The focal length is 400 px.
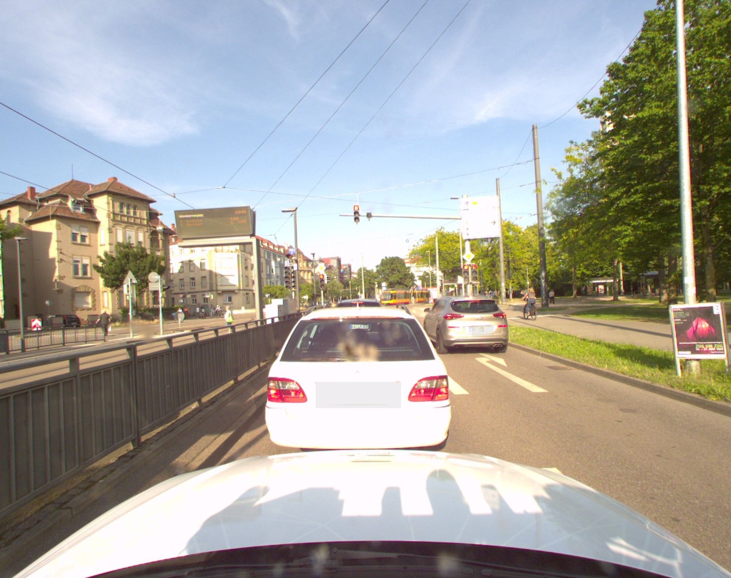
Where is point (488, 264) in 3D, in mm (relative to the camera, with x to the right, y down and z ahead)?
(17521, -3437, 57213)

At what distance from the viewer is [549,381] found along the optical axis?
7.22 meters

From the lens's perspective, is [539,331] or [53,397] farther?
[539,331]

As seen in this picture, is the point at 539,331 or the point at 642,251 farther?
the point at 642,251

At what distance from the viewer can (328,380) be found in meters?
3.35

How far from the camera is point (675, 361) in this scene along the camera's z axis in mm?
7463

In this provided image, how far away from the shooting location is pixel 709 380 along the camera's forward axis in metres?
6.06

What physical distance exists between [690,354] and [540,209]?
83.7 ft

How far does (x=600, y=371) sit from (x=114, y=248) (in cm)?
4399

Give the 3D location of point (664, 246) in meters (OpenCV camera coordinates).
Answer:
(11.21, -1.56, 15.15)

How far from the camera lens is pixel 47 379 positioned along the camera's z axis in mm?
2621

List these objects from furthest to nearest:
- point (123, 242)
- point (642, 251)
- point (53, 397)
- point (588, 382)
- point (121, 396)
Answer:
point (123, 242)
point (642, 251)
point (588, 382)
point (121, 396)
point (53, 397)

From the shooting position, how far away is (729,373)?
6.20m

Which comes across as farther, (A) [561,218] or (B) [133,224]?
(B) [133,224]

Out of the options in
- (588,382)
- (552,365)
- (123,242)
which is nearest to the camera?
(588,382)

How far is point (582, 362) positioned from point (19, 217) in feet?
190

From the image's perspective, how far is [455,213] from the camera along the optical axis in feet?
64.0

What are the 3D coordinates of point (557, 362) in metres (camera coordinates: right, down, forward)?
(4.49, 1.72, 9.32)

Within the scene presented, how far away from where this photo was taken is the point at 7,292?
1790 inches

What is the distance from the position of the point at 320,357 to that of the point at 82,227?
54458mm

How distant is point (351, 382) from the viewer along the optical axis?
3503 mm

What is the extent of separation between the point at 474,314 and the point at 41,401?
30.6 feet

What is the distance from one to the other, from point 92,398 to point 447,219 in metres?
18.0
